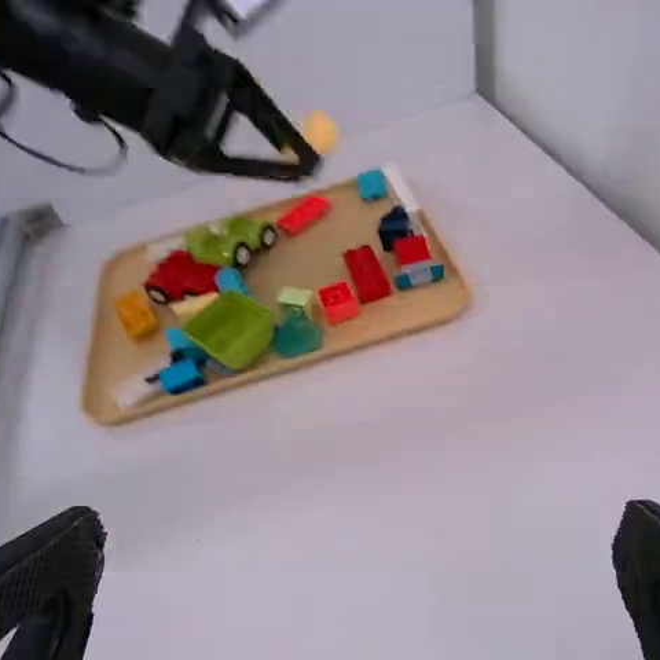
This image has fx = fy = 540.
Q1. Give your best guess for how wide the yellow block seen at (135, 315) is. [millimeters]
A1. 35 mm

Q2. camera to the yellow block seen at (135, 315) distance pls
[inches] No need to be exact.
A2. Depth: 22 in.

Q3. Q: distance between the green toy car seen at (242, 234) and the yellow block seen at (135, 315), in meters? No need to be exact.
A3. 0.14 m or so.

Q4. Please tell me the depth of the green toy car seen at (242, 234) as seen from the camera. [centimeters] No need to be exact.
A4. The depth is 59 cm.

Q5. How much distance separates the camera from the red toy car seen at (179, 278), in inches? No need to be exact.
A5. About 22 in from the camera.

